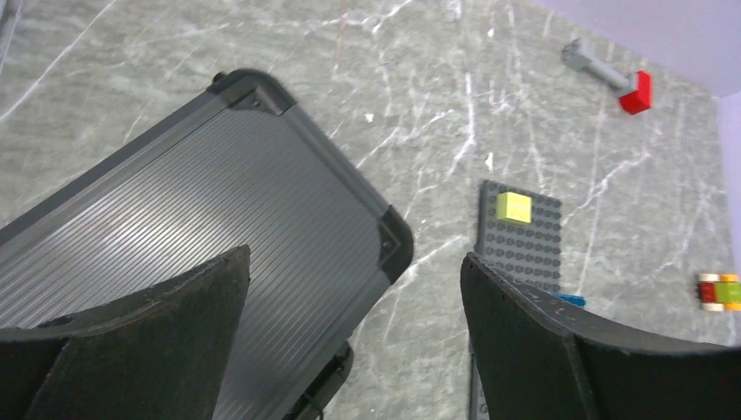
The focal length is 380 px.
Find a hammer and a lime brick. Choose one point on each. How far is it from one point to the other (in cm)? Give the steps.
Hammer: at (628, 87), depth: about 62.2 cm
Lime brick: at (513, 203), depth: about 45.2 cm
Gap in the image plane: about 32.7 cm
Depth gap = 62.2 - 45.2 = 17.0 cm
Total distance = sqrt(gap in the image plane^2 + depth gap^2) = sqrt(32.7^2 + 17.0^2) = 36.9 cm
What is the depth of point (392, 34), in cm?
46.9
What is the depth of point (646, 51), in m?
0.69
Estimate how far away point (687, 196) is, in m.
0.69
